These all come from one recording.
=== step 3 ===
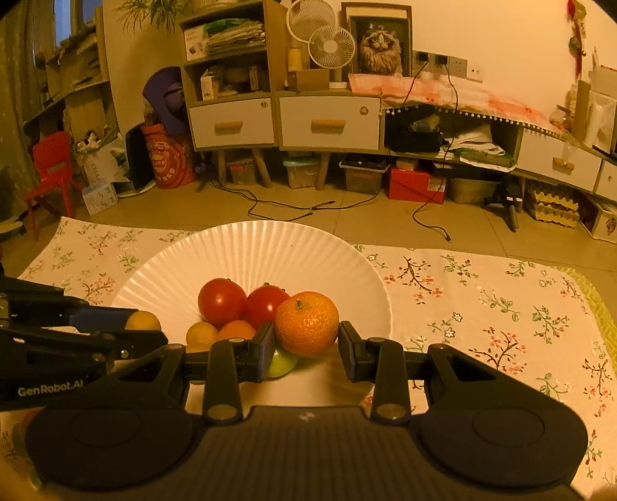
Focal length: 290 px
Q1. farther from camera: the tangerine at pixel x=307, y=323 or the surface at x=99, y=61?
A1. In this photo, of the tangerine at pixel x=307, y=323 and the surface at x=99, y=61, the more distant one is the surface at x=99, y=61.

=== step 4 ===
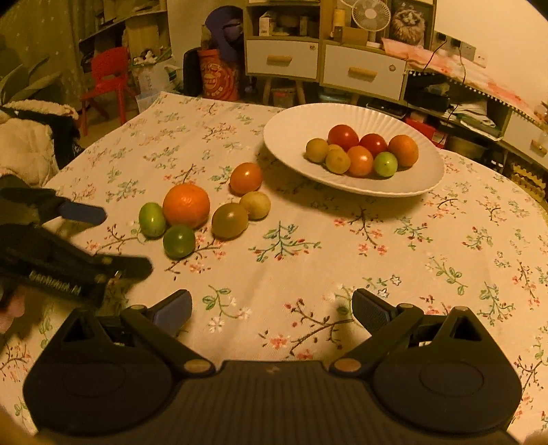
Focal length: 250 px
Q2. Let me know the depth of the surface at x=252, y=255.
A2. Judging by eye, the surface at x=252, y=255 is 0.200 m from the camera.

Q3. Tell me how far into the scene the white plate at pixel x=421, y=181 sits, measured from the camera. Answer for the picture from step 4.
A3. The camera depth at the white plate at pixel x=421, y=181 is 0.219 m.

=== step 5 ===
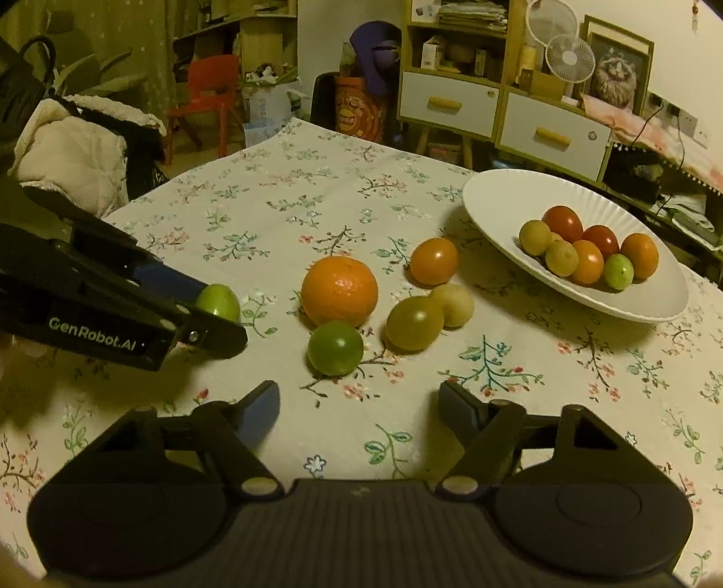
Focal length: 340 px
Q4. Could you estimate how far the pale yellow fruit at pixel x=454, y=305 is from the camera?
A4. The distance between the camera and the pale yellow fruit at pixel x=454, y=305 comes out to 0.184 m.

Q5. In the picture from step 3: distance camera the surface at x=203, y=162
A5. Relative to the camera, the surface at x=203, y=162 sits at a depth of 1.186 m.

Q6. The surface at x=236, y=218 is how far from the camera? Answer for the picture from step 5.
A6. Looking through the camera, the surface at x=236, y=218 is about 0.280 m away.

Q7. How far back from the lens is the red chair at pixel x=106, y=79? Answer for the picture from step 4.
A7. The camera sees the red chair at pixel x=106, y=79 at a depth of 1.169 m.

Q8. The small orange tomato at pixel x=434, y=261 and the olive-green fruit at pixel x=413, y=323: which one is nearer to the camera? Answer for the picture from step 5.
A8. Of the small orange tomato at pixel x=434, y=261 and the olive-green fruit at pixel x=413, y=323, the camera is closer to the olive-green fruit.

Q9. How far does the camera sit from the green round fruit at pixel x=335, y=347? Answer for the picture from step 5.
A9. The green round fruit at pixel x=335, y=347 is at a depth of 0.159 m.

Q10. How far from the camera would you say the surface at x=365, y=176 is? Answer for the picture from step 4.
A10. Along the camera's viewing axis, the surface at x=365, y=176 is 0.261 m out.

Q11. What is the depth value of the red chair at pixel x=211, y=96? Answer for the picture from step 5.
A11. The camera depth at the red chair at pixel x=211, y=96 is 1.330 m.

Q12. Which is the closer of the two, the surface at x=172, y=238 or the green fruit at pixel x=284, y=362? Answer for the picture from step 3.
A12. For the surface at x=172, y=238 versus the green fruit at pixel x=284, y=362, closer to the camera is the green fruit at pixel x=284, y=362.

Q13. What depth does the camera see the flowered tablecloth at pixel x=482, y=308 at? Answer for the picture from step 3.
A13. The distance between the camera and the flowered tablecloth at pixel x=482, y=308 comes out to 0.211 m.

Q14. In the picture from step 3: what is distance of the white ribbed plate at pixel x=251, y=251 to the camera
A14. Looking through the camera, the white ribbed plate at pixel x=251, y=251 is about 0.252 m away.

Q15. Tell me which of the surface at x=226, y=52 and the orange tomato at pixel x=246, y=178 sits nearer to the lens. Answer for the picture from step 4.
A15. Of the surface at x=226, y=52 and the orange tomato at pixel x=246, y=178, nearest the camera position is the orange tomato at pixel x=246, y=178.

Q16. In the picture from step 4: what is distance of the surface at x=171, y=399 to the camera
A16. The surface at x=171, y=399 appears at a camera distance of 0.041 m.

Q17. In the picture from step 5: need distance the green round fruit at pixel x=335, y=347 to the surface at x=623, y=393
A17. The distance of the green round fruit at pixel x=335, y=347 from the surface at x=623, y=393 is about 0.173 m.

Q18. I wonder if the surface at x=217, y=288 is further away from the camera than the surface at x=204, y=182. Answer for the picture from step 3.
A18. no

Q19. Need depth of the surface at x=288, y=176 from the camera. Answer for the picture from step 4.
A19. The distance from the camera to the surface at x=288, y=176 is 0.269 m.

